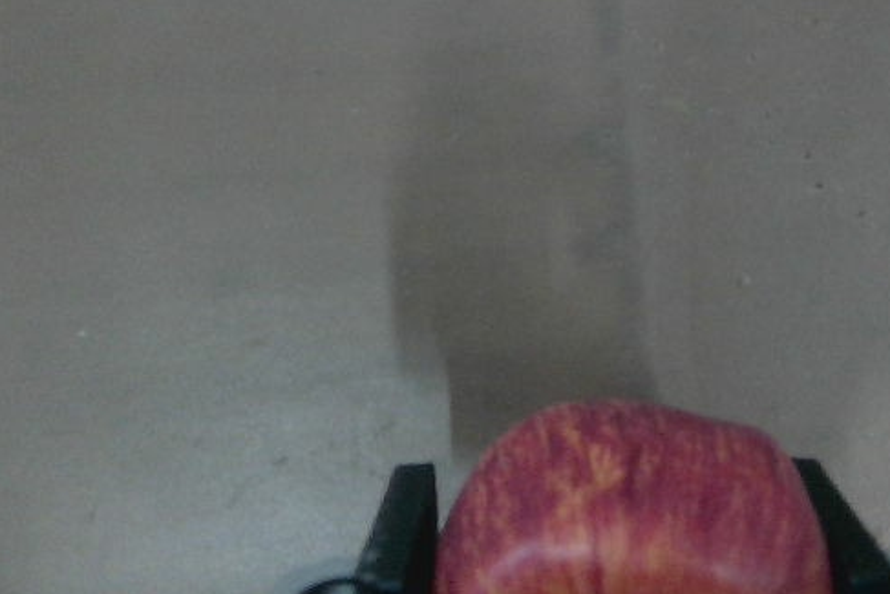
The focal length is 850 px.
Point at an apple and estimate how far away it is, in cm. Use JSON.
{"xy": [616, 518], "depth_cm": 11.4}
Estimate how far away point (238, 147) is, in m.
0.158
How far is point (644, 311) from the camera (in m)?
0.162
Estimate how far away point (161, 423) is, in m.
0.164
